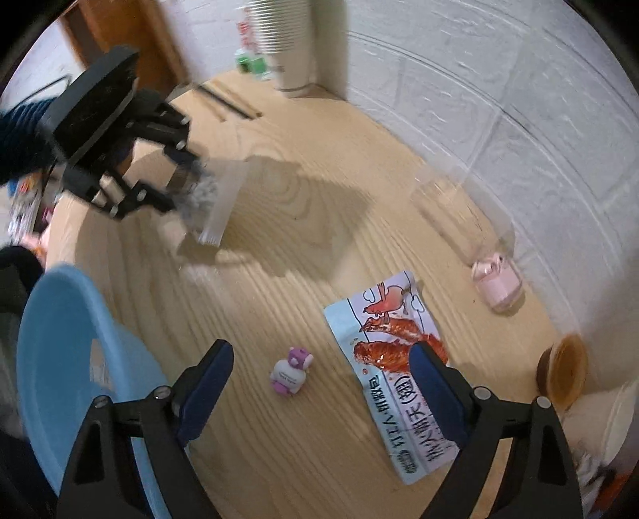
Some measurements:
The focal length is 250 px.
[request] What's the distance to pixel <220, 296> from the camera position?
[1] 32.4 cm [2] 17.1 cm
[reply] 2
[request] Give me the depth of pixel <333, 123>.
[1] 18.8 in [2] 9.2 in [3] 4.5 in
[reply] 2
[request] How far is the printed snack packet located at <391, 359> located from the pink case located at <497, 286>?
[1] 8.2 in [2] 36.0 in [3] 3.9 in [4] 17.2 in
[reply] 3
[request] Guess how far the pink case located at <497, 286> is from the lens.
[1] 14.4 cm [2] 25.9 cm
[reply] 1
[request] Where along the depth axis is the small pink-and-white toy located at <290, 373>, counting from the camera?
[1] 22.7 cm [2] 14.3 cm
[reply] 2
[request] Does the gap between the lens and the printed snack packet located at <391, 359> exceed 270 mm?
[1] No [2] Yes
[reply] 1
